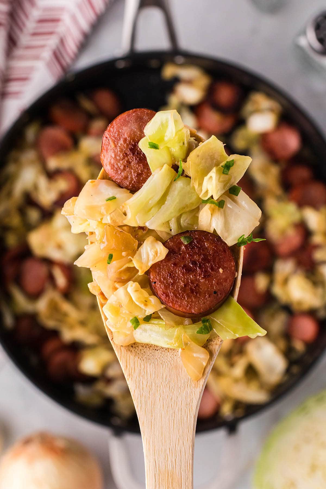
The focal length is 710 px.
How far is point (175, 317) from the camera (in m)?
0.298
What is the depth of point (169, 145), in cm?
28.1
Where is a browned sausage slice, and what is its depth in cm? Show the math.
Location: (194, 273)
Edge pixels: (168, 309), (219, 237)
Apparent size = √((219 − 168)² + (309 − 237)²) = 88 px
Actual size ≈ 3.5 cm
Distance = focal length × actual size ÷ apparent size = 710 × 3.5 ÷ 88 = 28.2 cm
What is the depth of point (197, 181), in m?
0.282
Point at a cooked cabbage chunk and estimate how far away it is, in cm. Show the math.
Location: (214, 168)
Edge pixels: (186, 172), (250, 163)
Apparent size = √((250 − 186)² + (172 − 163)²) = 65 px
Actual size ≈ 2.5 cm
Distance = focal length × actual size ÷ apparent size = 710 × 2.5 ÷ 65 = 27.3 cm
